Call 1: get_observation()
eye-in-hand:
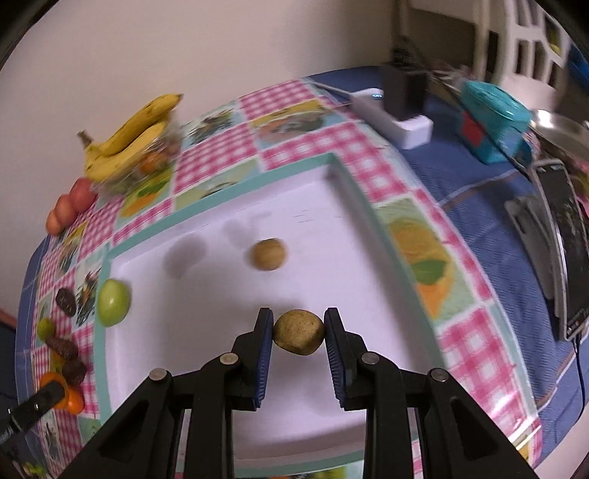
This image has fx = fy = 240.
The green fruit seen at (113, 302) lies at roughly one hundred seventy-four millimetres from the camera.
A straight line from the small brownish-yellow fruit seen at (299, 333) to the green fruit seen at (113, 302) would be one hundred ninety-six millimetres long.
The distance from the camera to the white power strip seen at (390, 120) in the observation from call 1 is two hundred twenty-nine millimetres.
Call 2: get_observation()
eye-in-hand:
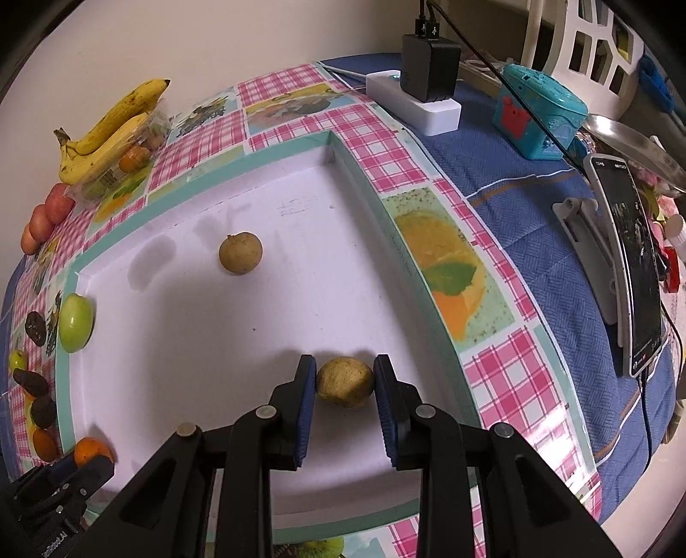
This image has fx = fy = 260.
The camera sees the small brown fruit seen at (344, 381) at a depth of one hundred six millimetres.
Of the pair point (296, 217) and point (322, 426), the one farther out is point (296, 217).
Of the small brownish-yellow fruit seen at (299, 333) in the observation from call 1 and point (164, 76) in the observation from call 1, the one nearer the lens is the small brownish-yellow fruit seen at (299, 333) in the observation from call 1.
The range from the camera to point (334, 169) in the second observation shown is one hundred eighty-two millimetres.
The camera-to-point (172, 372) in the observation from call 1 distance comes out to one hundred fifty-six millimetres.
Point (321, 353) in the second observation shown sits one hundred thirty-three millimetres from the camera.
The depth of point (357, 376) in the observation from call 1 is seventy millimetres.
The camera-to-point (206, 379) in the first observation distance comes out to sixty-two millimetres.
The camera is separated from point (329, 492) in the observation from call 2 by one hundred five millimetres.
